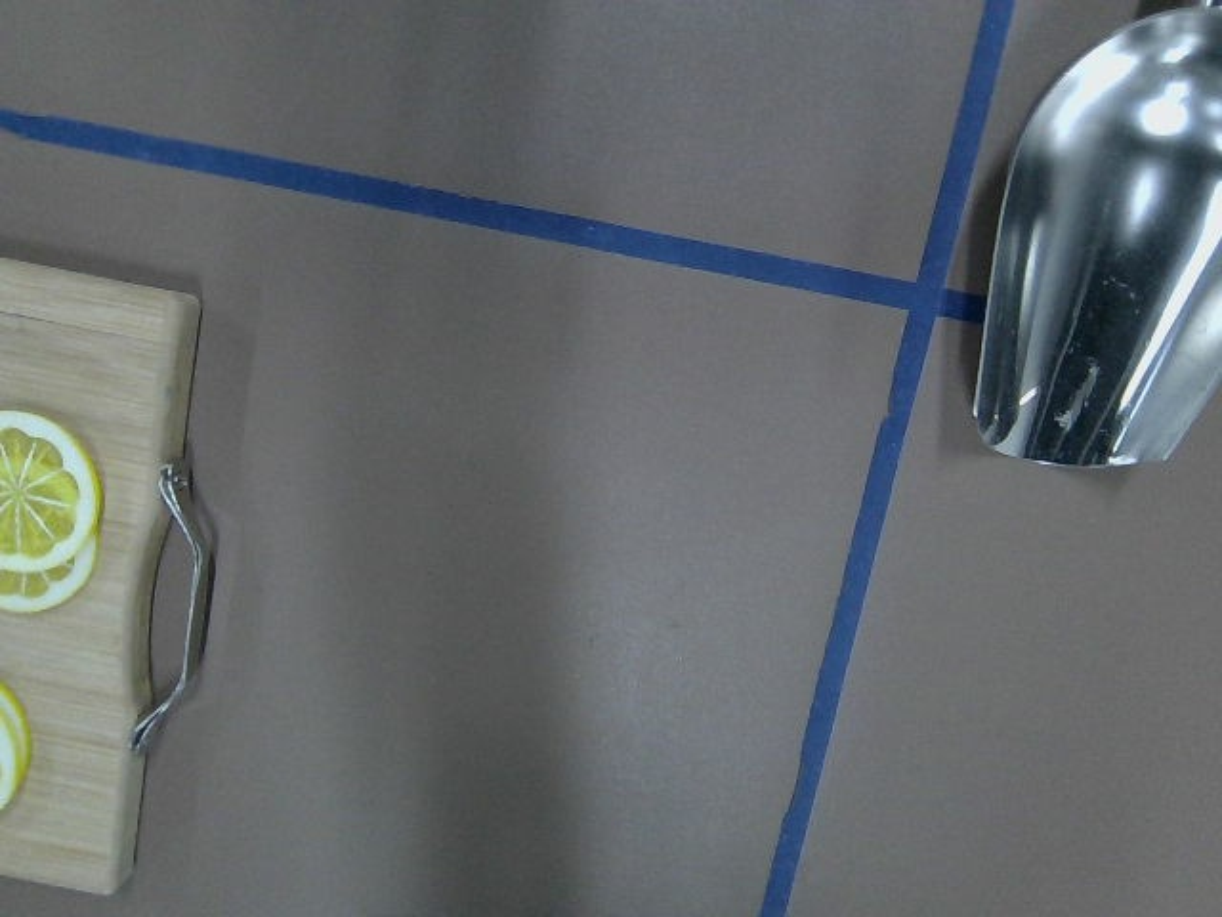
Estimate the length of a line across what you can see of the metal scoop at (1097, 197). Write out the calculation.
Physical size ≈ 13.8 cm
Opposite edges: (1097, 48), (1097, 465)
Size in the image = 465 - 48 = 417 px
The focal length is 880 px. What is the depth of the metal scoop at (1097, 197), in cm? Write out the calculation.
Distance from the camera = focal length × physical size / size in the image = 880 × 13.8 / 417 = 29.1 cm
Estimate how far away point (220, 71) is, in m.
0.315
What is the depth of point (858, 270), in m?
0.317
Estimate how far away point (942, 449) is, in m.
0.326
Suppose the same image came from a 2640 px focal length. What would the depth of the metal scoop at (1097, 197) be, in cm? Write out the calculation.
Distance from the camera = focal length × physical size / size in the image = 2640 × 13.8 / 417 = 87.4 cm
